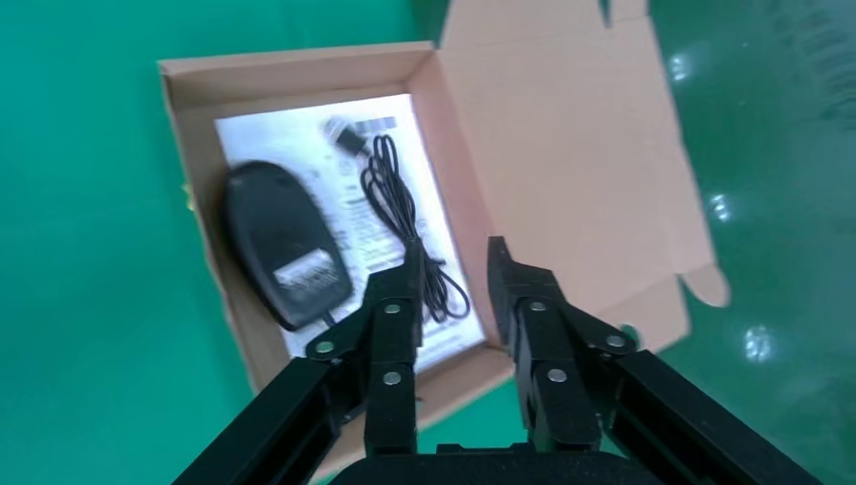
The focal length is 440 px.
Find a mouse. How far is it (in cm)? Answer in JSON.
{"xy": [282, 244], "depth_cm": 27.0}
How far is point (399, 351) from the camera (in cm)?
9.2
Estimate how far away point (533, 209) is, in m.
0.336
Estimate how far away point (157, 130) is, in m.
0.271
